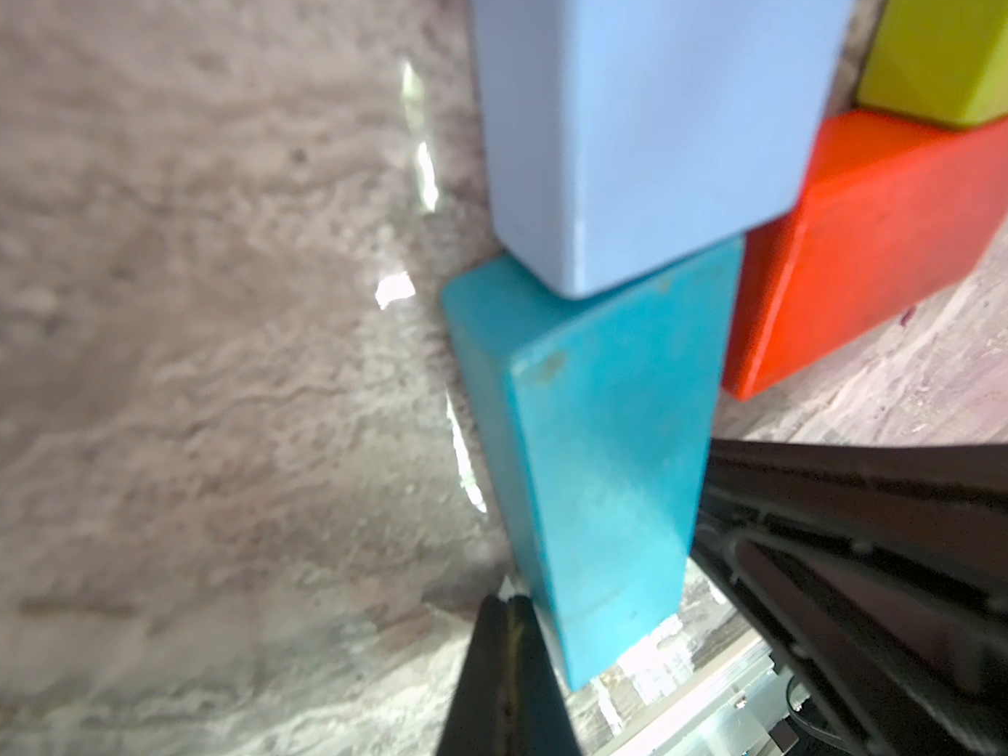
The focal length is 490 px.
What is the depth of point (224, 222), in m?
0.04
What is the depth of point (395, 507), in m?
0.07
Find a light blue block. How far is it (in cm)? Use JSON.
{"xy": [660, 30], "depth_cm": 3.3}
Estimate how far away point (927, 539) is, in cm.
6.9
